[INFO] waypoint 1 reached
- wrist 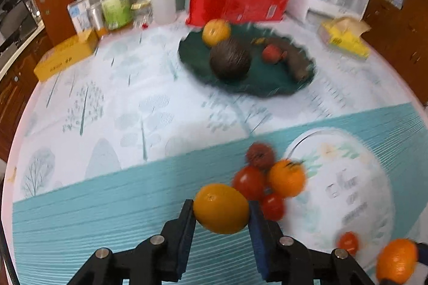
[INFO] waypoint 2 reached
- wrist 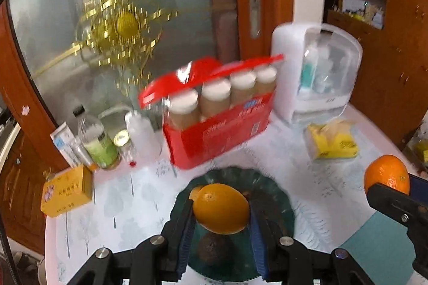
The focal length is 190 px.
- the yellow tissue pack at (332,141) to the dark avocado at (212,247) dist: 36.2 cm
